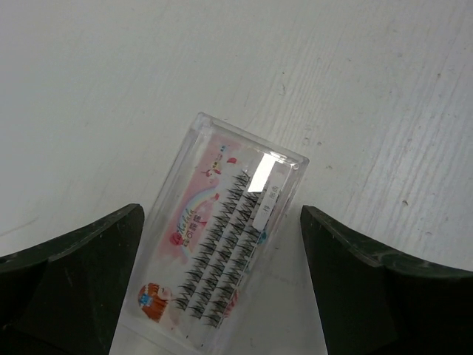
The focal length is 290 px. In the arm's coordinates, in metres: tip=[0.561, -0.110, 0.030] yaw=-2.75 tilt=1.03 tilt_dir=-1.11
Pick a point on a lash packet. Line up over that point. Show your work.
Lash packet: at (225, 196)
Spot straight below the gripper: (222, 213)
Gap right in the image ≈ 0.001 m
Gap up in the image ≈ 0.009 m
Image right, in the arm's axes = (cos(yaw), sin(yaw)) = (cos(-2.75), sin(-2.75)) = (-0.924, -0.382)
Image up, in the arm's axes = (-sin(yaw), cos(yaw)) = (0.382, -0.924)
Move = gap right * image right + gap up * image up = 0.001 * (-0.924, -0.382) + 0.009 * (0.382, -0.924) = (0.003, -0.009) m
New position = tip + move = (0.561, -0.110) + (0.003, -0.009) = (0.564, -0.119) m
Length of the move = sqrt(0.003^2 + (-0.009)^2) = 0.009 m
Lined up to begin with (within 0.02 m)? 0.009 < 0.02, so yes
